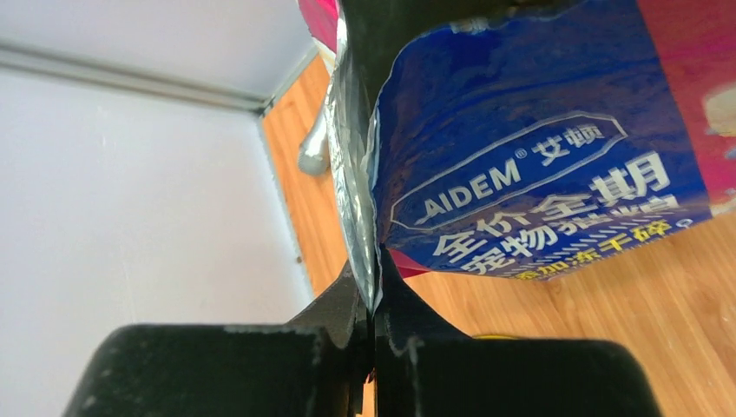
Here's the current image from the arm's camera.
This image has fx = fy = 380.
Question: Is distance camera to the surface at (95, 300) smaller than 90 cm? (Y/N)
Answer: Y

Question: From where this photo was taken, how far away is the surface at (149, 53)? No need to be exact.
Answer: 53 cm

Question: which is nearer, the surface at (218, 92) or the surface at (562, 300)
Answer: the surface at (562, 300)

